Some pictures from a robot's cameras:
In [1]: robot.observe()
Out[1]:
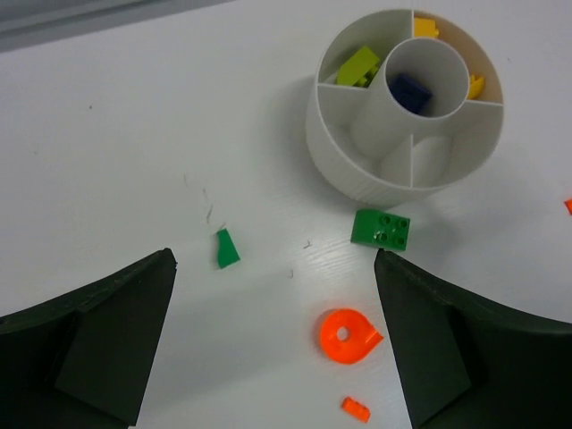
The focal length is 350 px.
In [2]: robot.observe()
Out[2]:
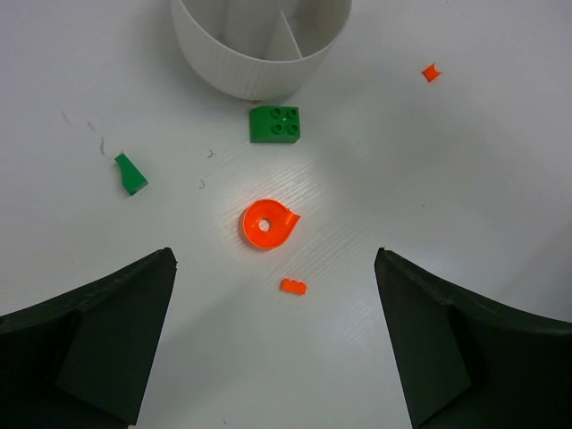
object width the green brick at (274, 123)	4 cm
